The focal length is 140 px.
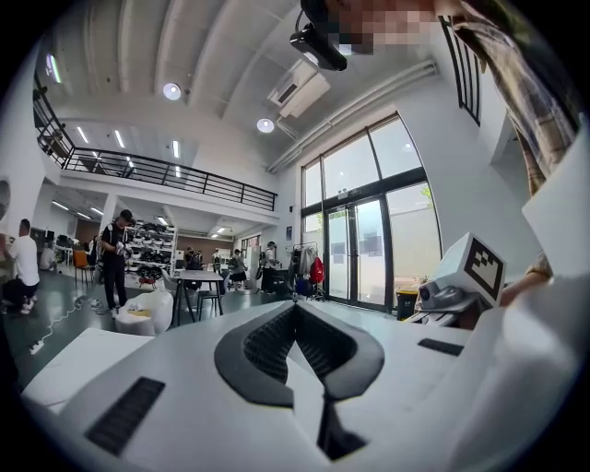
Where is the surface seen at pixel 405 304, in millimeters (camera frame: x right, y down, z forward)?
(1788, 1120, 1727)

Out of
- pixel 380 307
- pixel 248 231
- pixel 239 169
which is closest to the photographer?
pixel 380 307

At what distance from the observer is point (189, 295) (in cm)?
174.9

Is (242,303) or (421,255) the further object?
(242,303)

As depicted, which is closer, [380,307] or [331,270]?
[380,307]

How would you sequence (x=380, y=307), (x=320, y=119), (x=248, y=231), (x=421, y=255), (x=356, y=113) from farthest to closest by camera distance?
(x=248, y=231) > (x=320, y=119) > (x=356, y=113) > (x=380, y=307) > (x=421, y=255)

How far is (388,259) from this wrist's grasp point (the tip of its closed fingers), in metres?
2.922

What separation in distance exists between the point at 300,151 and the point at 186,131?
3984mm

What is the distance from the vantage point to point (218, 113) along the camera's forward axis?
386.9 centimetres

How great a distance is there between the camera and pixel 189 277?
1.657 metres

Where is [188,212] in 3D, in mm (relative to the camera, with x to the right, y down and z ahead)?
(-3225, -684, 3695)

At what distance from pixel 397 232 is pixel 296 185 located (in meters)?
3.242

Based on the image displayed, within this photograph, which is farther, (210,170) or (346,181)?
(210,170)

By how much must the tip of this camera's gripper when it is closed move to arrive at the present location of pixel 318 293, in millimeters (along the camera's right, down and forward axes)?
(622, 1407, 3143)

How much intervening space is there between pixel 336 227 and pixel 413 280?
209.6 cm

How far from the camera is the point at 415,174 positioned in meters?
2.027

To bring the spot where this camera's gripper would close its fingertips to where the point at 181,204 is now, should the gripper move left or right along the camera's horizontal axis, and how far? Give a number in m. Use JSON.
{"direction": "left", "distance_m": 3.003}

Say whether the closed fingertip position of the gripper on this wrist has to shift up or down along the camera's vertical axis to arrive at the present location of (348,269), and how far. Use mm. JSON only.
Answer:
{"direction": "down", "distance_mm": 760}

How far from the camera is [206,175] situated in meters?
3.754

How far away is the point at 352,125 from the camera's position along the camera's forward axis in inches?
114.73

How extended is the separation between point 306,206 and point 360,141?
2447mm

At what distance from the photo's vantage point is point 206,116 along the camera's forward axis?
3.699 m

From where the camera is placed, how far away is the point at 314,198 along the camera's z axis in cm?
415.4

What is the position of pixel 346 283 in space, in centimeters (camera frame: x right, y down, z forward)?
(123.6, 114.0, 302.3)

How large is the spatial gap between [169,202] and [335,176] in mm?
4560

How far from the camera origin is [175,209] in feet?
11.349

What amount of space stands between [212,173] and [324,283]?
4.633m
